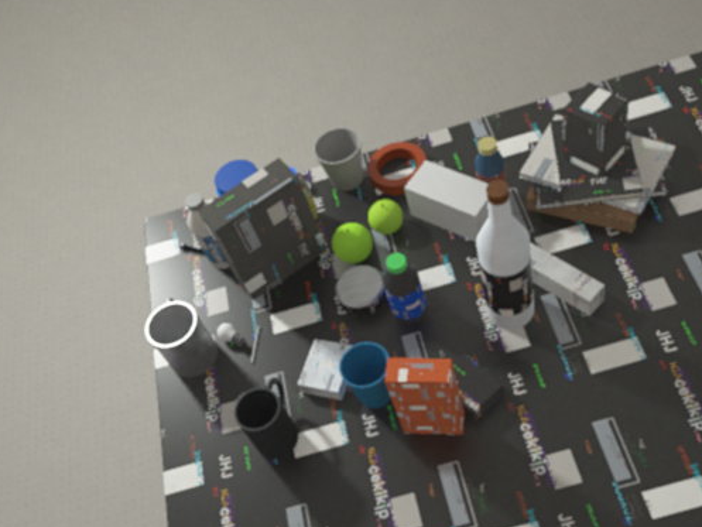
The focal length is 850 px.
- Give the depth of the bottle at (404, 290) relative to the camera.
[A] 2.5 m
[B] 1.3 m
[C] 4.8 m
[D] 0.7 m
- [B] 1.3 m
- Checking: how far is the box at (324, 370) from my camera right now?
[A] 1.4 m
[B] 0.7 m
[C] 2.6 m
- [A] 1.4 m
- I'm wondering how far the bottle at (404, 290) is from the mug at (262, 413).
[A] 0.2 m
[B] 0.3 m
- [B] 0.3 m
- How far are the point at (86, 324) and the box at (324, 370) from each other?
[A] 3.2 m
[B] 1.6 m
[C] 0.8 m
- [B] 1.6 m
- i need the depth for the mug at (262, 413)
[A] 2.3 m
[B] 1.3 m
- [B] 1.3 m
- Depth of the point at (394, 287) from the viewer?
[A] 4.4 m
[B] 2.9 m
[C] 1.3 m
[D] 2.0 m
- [C] 1.3 m
